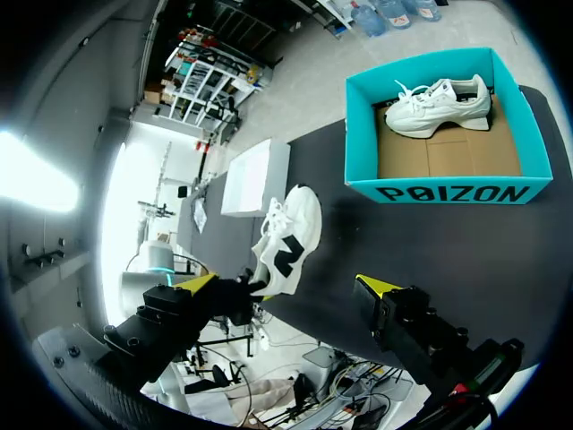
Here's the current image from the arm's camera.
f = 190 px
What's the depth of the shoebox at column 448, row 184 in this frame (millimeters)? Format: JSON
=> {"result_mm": 209}
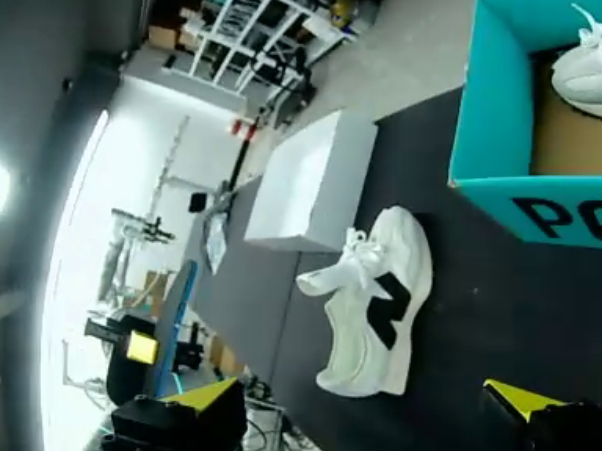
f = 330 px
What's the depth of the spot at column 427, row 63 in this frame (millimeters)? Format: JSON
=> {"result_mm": 1941}
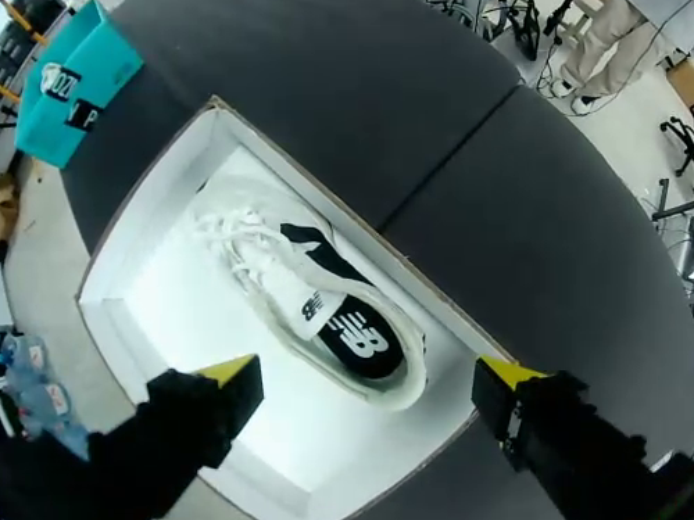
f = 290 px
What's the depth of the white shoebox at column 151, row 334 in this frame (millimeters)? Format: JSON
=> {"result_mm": 320}
